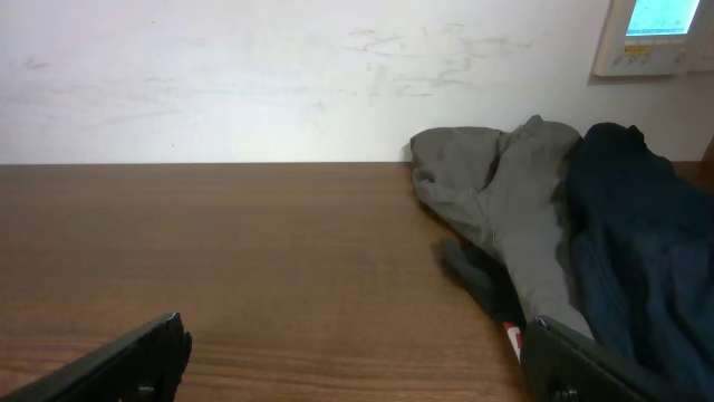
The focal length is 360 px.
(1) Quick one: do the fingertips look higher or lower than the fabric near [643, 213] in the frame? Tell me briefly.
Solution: The fingertips are lower in the frame.
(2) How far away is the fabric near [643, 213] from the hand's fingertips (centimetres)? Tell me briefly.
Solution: 35.5 centimetres away.
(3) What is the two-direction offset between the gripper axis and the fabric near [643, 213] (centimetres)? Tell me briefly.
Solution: Move 26.4 centimetres to the right and 7.7 centimetres down.
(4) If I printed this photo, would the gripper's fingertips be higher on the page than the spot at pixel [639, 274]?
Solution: No.
